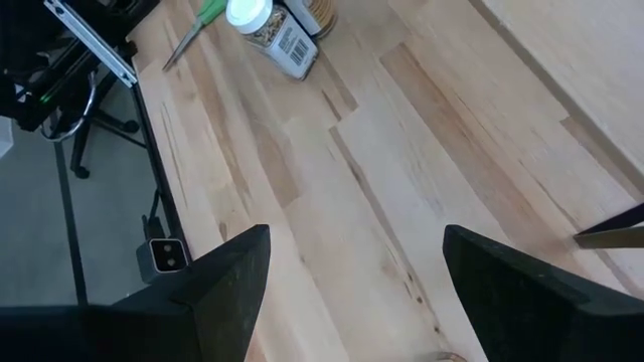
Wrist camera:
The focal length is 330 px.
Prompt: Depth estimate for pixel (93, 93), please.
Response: Around 1667 millimeters

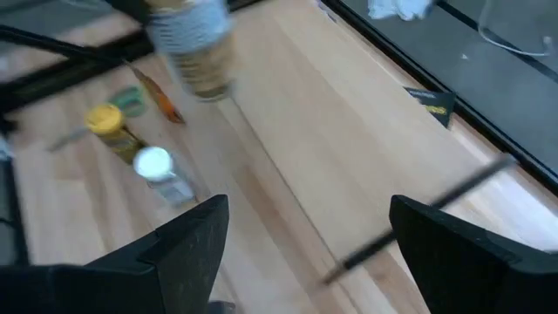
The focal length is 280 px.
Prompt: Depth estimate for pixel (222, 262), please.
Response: Around 406 millimeters

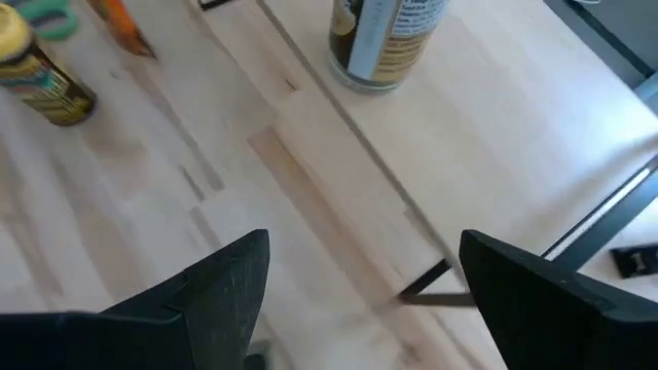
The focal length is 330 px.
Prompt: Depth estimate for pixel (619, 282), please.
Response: Around 352 millimeters

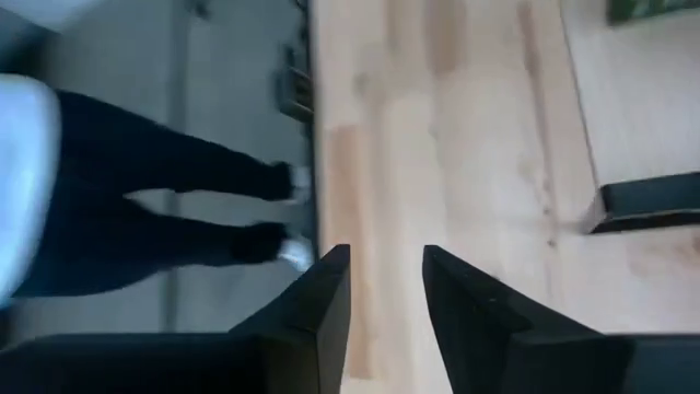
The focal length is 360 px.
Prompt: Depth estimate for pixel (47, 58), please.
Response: Around 2795 millimeters

